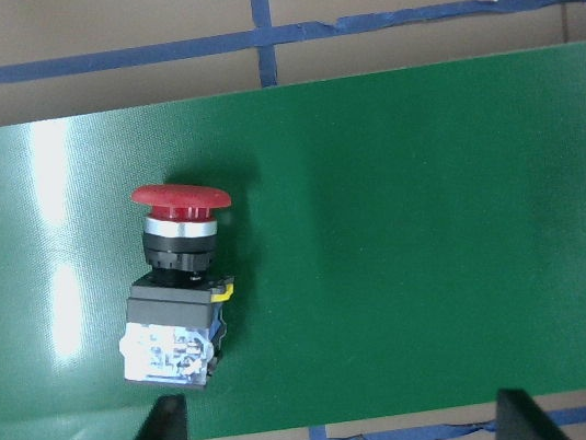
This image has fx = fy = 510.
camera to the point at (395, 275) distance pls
224 millimetres
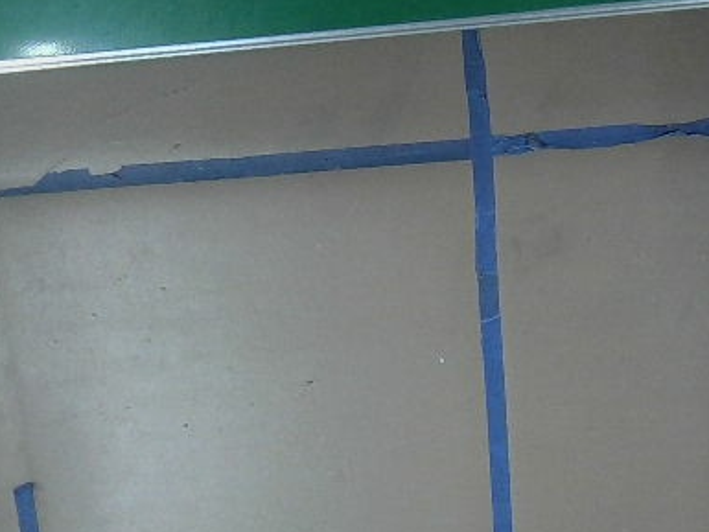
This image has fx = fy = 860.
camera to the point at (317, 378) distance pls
435 millimetres
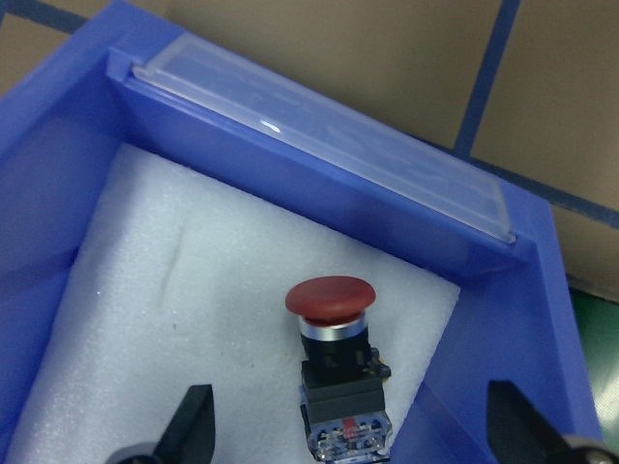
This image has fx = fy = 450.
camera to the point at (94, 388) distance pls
195 millimetres
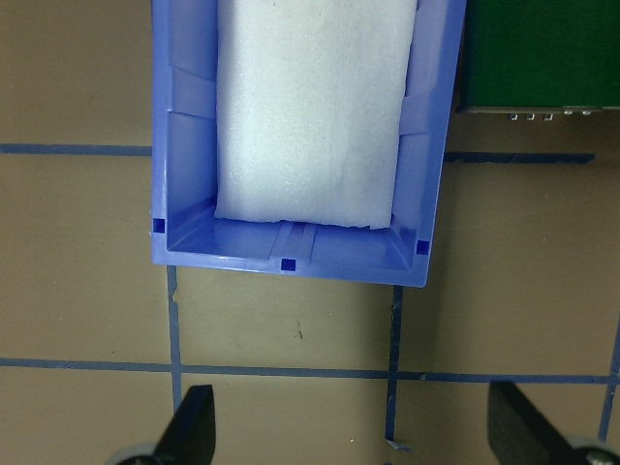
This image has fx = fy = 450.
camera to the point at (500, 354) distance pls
485 millimetres
